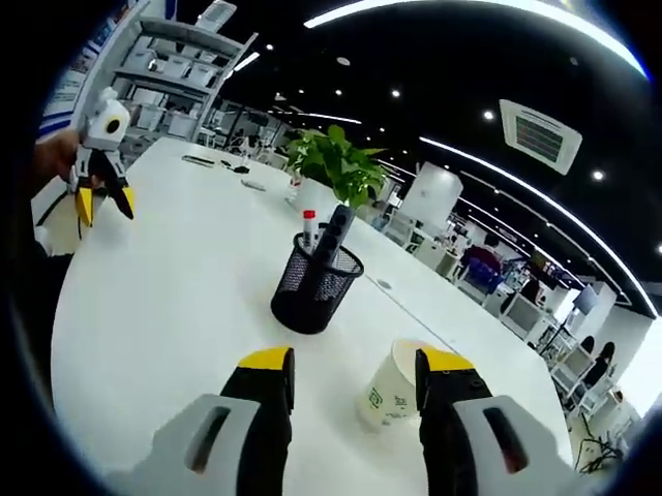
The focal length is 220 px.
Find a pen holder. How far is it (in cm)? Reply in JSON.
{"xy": [311, 289], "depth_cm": 23.0}
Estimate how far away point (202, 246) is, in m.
0.289
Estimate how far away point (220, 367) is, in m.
0.150
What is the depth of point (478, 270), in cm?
213.3
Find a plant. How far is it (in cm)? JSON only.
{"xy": [323, 157], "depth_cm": 64.5}
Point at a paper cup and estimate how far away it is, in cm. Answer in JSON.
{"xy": [387, 400], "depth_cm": 14.8}
